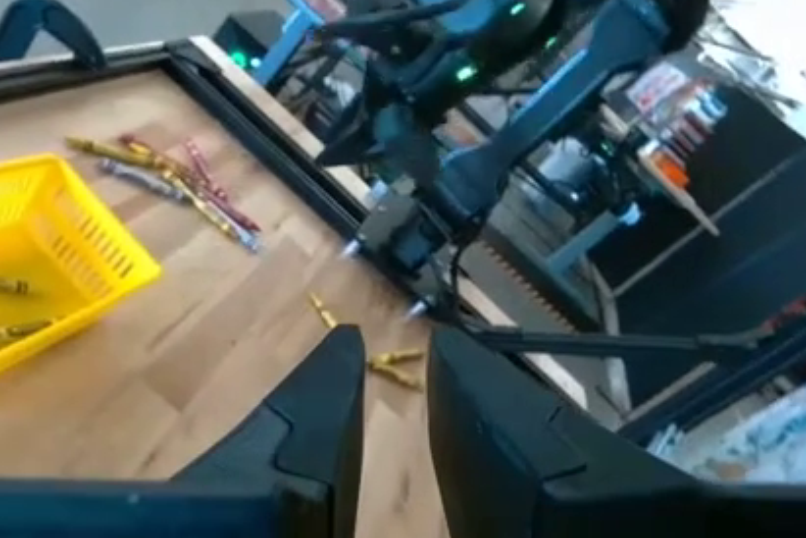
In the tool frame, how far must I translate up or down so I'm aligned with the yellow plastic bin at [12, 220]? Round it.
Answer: down by 0.08 m
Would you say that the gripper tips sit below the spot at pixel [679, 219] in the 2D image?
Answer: yes
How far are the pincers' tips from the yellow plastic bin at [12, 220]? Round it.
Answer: 0.40 m
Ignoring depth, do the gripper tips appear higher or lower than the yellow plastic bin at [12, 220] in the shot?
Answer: lower
